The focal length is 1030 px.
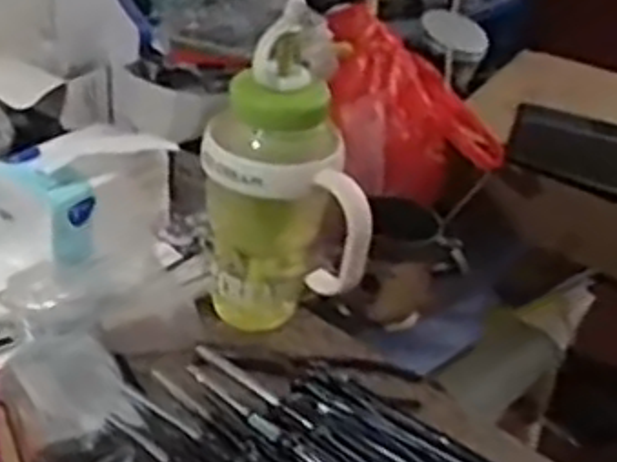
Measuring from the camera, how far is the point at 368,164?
1017 mm

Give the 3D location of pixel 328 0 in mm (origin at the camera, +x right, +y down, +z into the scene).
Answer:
(20, -240, 1087)

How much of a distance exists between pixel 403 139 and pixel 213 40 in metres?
0.212

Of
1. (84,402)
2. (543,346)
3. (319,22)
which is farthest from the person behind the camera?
(543,346)

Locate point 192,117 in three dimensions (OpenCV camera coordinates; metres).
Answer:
(-0.101, -0.099, 0.885)

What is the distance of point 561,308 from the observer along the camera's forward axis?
4.311 feet

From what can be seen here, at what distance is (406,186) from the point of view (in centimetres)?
110.1

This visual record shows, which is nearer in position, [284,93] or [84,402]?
[84,402]

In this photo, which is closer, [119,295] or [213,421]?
[213,421]

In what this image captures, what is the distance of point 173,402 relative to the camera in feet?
2.355

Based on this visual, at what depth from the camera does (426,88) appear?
3.436ft

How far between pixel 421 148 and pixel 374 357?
0.914 ft

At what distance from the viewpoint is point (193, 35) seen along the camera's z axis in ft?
3.094

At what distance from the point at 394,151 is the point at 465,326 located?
0.188 m

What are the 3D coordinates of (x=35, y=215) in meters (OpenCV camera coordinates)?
(-0.220, -0.013, 0.810)

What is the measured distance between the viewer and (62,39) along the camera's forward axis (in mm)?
1001

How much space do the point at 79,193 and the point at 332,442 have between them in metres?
0.296

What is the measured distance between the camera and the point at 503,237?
1.191m

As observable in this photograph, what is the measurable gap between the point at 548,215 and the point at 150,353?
1.632 feet

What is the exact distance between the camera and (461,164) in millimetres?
1042

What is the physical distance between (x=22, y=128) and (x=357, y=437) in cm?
44.2

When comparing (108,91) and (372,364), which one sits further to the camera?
(108,91)

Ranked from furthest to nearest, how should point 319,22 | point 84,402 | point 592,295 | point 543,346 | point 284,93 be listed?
point 592,295 → point 543,346 → point 319,22 → point 284,93 → point 84,402
